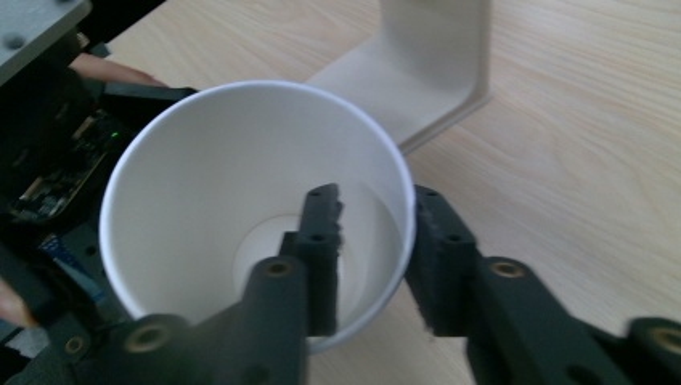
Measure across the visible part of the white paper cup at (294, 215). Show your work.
Actual size ≈ 8.1 cm
Edge pixels: (109, 180), (414, 238)
Size in pixels = sqrt((414 - 109)^2 + (238 - 180)^2) = 310 px
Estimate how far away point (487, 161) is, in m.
0.197
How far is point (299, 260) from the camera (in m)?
0.072
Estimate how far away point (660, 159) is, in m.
0.169
